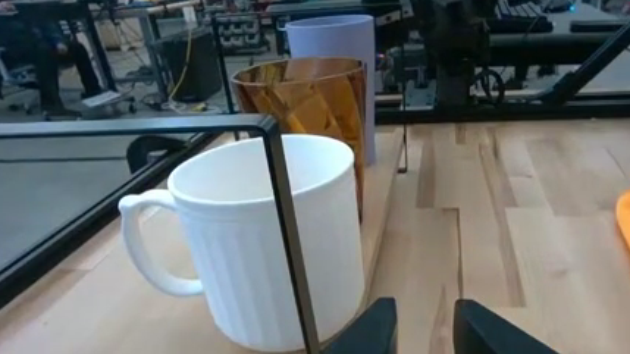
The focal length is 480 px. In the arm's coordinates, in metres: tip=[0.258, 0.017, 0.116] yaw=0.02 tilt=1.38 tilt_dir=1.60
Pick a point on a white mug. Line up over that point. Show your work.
White mug: at (256, 298)
Spot straight below the gripper: below the picture
Offset right in the picture: about -0.079 m
Offset up in the picture: about 0.105 m
Picture right, in the arm's axes = (cos(yaw), sin(yaw)) = (cos(0.02), sin(0.02)) = (1.000, 0.020)
Picture up, in the arm's axes = (-sin(yaw), cos(yaw)) = (-0.020, 1.000)
Move = offset right * picture right + offset up * picture up = -0.079 * (1.000, 0.020) + 0.105 * (-0.020, 1.000) = (-0.081, 0.103) m
Goal = tip + move = (0.258, 0.017) + (-0.081, 0.103) = (0.177, 0.120) m
Length of the move = sqrt((-0.081)^2 + 0.103^2) = 0.131 m
Lined up before moving (within 0.02 m)? 0.131 >= 0.02, so no
